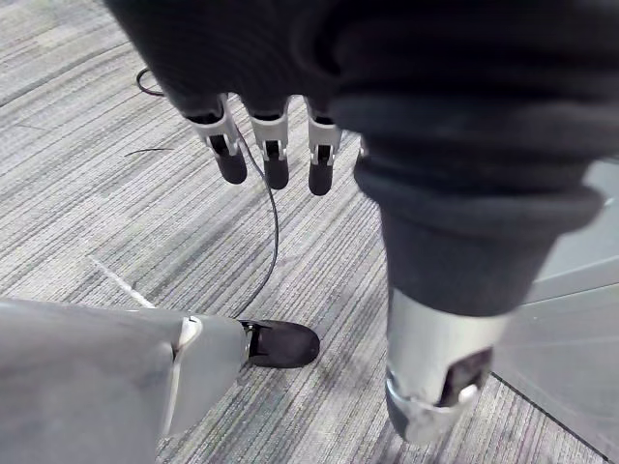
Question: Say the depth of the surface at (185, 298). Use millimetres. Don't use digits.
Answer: Four hundred seventy-one millimetres

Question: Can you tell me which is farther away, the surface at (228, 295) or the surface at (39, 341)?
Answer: The surface at (228, 295)

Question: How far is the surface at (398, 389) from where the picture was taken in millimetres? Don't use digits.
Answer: One hundred twenty-three millimetres

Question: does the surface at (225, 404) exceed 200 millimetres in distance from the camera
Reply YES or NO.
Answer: YES

